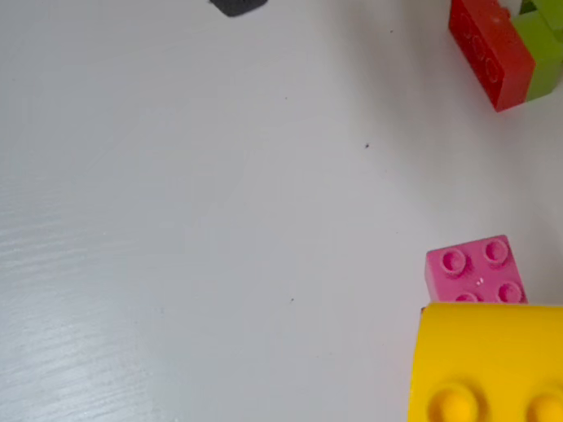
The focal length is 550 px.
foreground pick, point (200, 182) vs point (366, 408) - point (366, 408)
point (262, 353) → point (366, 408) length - 53 millimetres
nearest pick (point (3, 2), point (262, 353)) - point (262, 353)
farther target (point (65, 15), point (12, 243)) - point (65, 15)
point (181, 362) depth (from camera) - 269 millimetres
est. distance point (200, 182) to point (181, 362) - 86 millimetres
